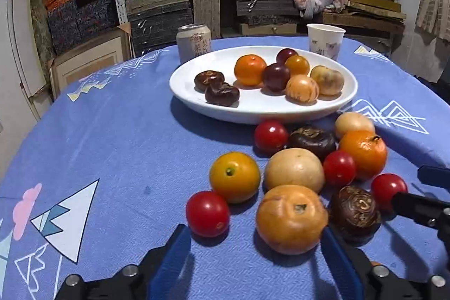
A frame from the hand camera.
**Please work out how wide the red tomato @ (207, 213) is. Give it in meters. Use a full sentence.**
The estimated width of the red tomato @ (207, 213) is 0.028 meters.

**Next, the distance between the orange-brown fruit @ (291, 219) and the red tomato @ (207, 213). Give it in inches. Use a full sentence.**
The 3D distance between the orange-brown fruit @ (291, 219) and the red tomato @ (207, 213) comes to 2.0 inches.

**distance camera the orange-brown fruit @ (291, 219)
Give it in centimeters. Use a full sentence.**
The orange-brown fruit @ (291, 219) lies at roughly 11.6 centimeters from the camera.

